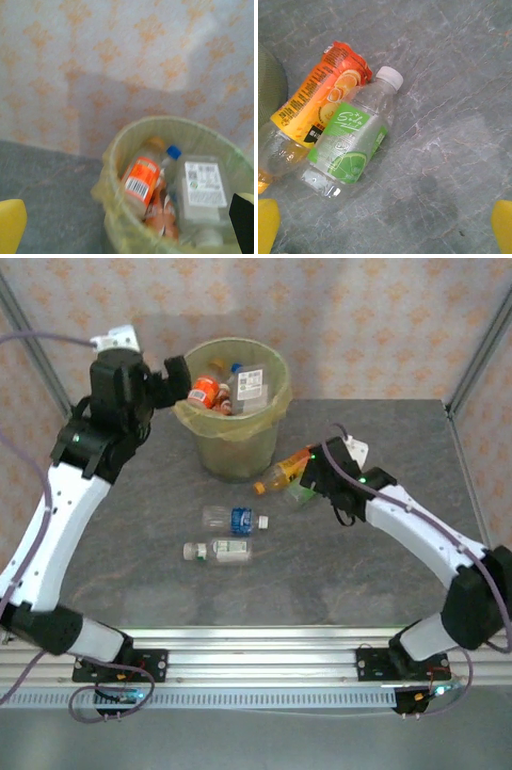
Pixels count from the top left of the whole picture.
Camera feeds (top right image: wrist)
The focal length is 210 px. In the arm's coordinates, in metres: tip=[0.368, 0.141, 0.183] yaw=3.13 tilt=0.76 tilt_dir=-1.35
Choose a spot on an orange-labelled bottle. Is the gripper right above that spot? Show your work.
Orange-labelled bottle: at (311, 117)
Going straight down, the gripper lands at: (415, 197)
Offset right in the picture ≈ -0.108 m
Offset up in the picture ≈ 0.087 m
Picture right, in the arm's axes = (cos(yaw), sin(yaw)) = (cos(3.13), sin(3.13)) = (-1.000, 0.012)
Picture up, in the arm's axes = (-sin(yaw), cos(yaw)) = (-0.012, -1.000)
Move = offset right × picture right + offset up × picture up = -0.108 × (-1.000, 0.012) + 0.087 × (-0.012, -1.000) = (0.107, -0.088) m
Goal = tip + move = (0.368, 0.141) + (0.107, -0.088) = (0.475, 0.053) m
Distance to move = √(0.107² + (-0.088)²) = 0.139 m
Lined up (within 0.02 m)? 0.139 ≥ 0.02, so no
